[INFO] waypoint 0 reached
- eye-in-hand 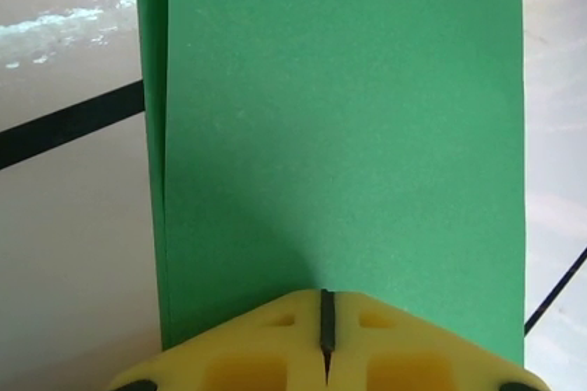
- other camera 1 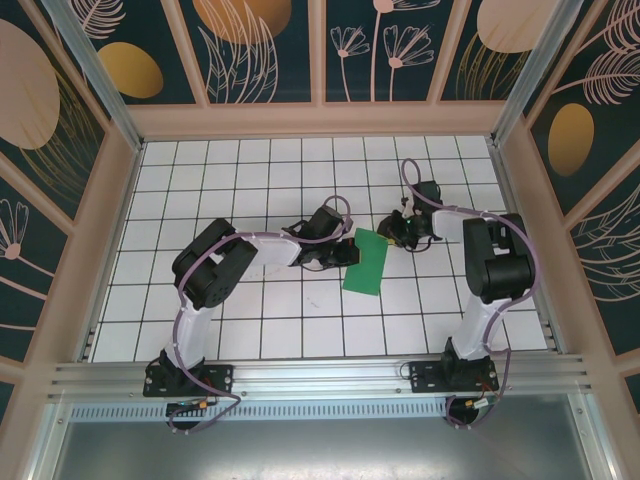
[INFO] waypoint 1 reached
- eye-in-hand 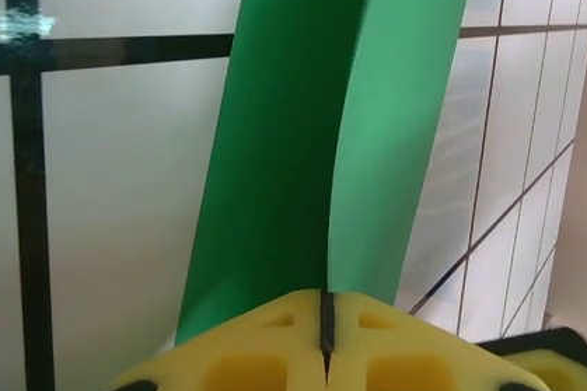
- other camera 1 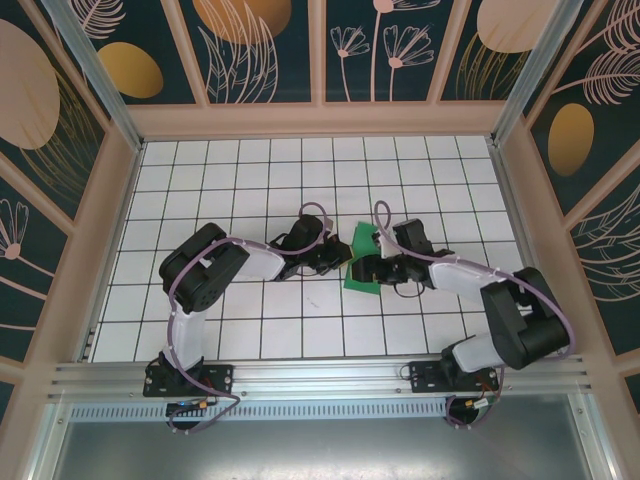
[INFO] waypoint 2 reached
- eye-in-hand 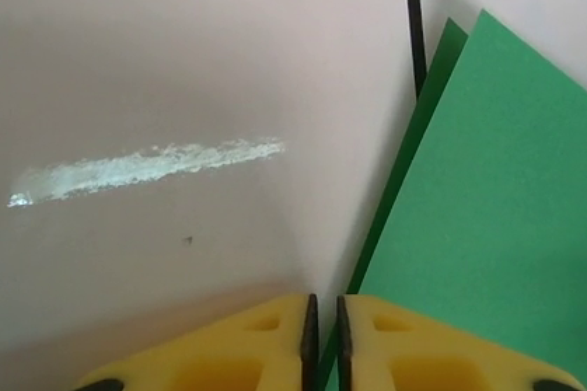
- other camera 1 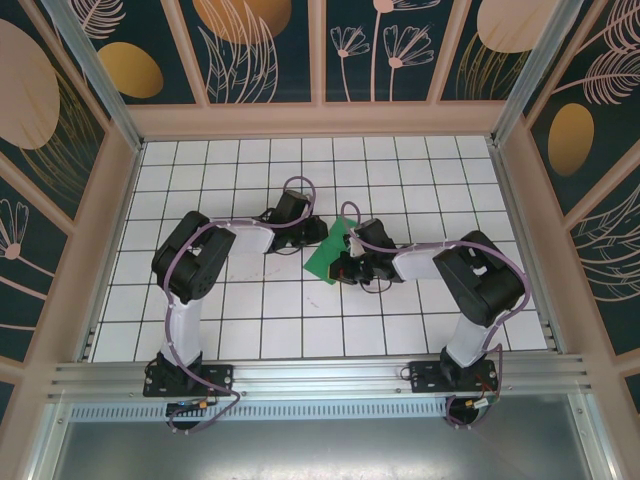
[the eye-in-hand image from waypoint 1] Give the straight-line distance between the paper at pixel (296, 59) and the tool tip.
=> Approximately 48 millimetres.
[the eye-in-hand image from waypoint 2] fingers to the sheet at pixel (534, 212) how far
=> Something like 73 millimetres.
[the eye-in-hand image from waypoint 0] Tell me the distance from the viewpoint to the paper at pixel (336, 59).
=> 96 millimetres.
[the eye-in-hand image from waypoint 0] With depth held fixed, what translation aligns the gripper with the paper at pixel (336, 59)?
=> Shift it 1 millimetre right and 39 millimetres up.
